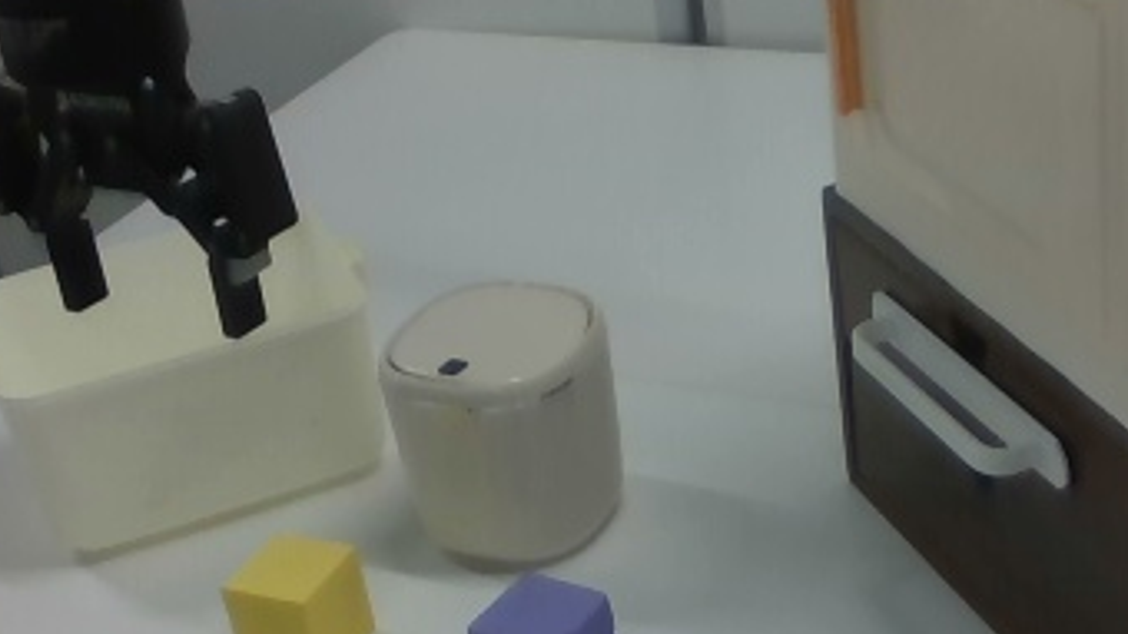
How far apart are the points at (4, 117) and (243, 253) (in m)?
0.126
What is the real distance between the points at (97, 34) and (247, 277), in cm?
11.4
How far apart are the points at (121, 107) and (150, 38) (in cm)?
3.5
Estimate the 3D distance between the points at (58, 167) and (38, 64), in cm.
6.2
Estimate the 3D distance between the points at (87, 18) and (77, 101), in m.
0.055
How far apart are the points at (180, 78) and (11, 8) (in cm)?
6.9
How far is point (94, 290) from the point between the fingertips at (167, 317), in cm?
4.5
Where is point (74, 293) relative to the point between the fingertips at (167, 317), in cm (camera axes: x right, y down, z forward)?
-4.3, -1.1, 1.0
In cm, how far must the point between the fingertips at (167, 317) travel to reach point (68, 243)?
5.5
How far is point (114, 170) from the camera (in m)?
0.834
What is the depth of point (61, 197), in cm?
85.6
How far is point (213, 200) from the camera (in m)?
0.838
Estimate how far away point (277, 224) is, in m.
0.821
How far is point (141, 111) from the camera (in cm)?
81.0
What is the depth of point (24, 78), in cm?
79.6
